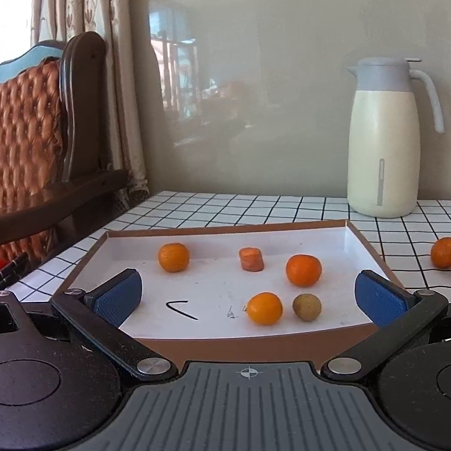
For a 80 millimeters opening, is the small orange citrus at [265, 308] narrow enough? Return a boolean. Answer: true
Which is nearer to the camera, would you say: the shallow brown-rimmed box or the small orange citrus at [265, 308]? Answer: the shallow brown-rimmed box
